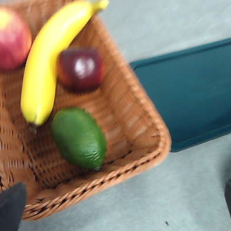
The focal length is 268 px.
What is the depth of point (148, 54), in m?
0.458
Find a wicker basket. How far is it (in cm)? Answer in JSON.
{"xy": [140, 120], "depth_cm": 34.5}
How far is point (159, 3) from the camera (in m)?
0.522
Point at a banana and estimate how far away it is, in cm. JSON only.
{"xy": [49, 56], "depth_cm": 35.8}
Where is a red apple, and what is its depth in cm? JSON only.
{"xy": [2, 37], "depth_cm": 33.5}
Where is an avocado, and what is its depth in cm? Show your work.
Pixel: (79, 137)
Endpoints: (60, 110), (99, 168)
Size in pixels = sqrt((99 - 60)^2 + (168 - 110)^2) = 70 px
Actual size: about 8.4 cm
Distance = focal length * actual size / size in pixels = 268 * 8.4 / 70 = 32.2 cm
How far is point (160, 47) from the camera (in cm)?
46.9
